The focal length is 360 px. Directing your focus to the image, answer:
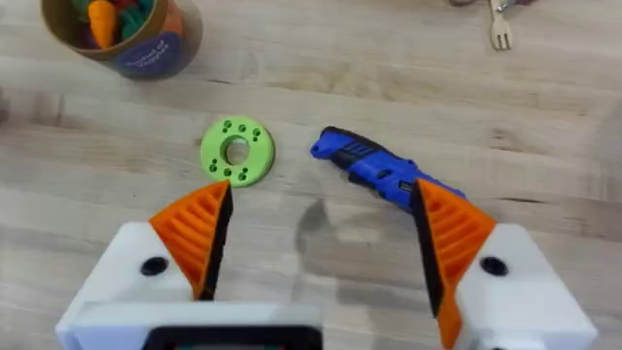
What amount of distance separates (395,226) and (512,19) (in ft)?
1.01

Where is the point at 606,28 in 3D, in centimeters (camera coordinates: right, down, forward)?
(36.7, -17.8, 44.7)

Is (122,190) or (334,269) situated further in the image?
(122,190)

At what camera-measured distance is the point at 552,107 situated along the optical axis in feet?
1.43

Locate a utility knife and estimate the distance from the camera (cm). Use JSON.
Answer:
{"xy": [378, 170], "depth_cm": 37.0}

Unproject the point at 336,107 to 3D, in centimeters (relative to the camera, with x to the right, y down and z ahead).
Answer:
(2.7, -8.0, 45.7)

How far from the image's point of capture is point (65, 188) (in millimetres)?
467

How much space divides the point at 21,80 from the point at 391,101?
510mm

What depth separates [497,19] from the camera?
1.490 ft

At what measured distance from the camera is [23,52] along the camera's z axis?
50.3 cm

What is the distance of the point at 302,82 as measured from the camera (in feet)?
1.53

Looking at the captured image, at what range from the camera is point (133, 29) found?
42.0 cm

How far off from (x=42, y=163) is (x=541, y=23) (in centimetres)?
68.0

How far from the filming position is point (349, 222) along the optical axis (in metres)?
0.43

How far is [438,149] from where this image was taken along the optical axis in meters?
0.44

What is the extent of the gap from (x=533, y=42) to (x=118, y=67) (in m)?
0.51

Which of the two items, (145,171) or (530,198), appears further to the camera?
(145,171)
